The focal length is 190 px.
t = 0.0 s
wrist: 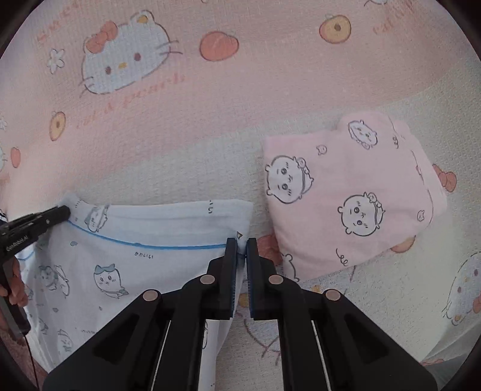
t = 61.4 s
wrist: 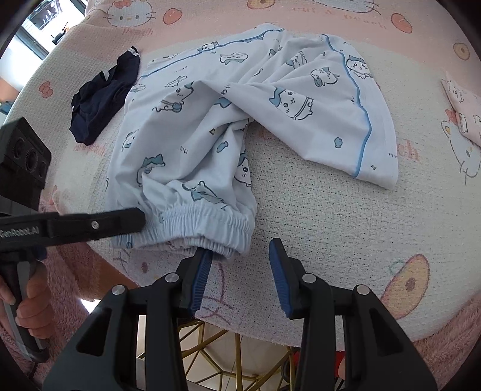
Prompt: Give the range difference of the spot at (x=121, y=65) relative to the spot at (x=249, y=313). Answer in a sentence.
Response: The camera's distance to the spot at (x=121, y=65) is greater than its distance to the spot at (x=249, y=313) by 143mm.

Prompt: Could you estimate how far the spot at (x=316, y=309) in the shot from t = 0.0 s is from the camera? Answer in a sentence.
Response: As far as I can tell, the spot at (x=316, y=309) in the shot from t = 0.0 s is 61mm from the camera.

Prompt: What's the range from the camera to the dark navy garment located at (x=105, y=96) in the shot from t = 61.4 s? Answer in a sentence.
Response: The z-distance from the camera to the dark navy garment located at (x=105, y=96) in the shot from t = 61.4 s is 223mm.

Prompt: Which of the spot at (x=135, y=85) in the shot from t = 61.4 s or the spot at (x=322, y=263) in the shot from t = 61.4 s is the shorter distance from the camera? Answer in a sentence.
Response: Of the spot at (x=322, y=263) in the shot from t = 61.4 s and the spot at (x=135, y=85) in the shot from t = 61.4 s, the one nearer the lens is the spot at (x=322, y=263) in the shot from t = 61.4 s.

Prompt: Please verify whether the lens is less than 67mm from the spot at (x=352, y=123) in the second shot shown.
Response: No

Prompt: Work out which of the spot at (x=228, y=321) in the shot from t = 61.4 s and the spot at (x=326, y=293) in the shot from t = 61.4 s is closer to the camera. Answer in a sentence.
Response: Between the spot at (x=228, y=321) in the shot from t = 61.4 s and the spot at (x=326, y=293) in the shot from t = 61.4 s, the lens is nearest to the spot at (x=326, y=293) in the shot from t = 61.4 s.

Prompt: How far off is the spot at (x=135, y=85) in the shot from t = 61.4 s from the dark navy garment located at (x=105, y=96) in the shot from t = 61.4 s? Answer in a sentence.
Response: As the crow flies, the dark navy garment located at (x=105, y=96) in the shot from t = 61.4 s to the spot at (x=135, y=85) in the shot from t = 61.4 s is 60mm.

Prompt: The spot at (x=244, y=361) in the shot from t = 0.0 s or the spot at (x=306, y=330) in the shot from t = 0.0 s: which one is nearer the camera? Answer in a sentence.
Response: Checking the spot at (x=244, y=361) in the shot from t = 0.0 s against the spot at (x=306, y=330) in the shot from t = 0.0 s, the one with less depth is the spot at (x=306, y=330) in the shot from t = 0.0 s.

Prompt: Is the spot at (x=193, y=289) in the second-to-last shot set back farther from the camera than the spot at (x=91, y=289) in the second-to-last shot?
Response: No

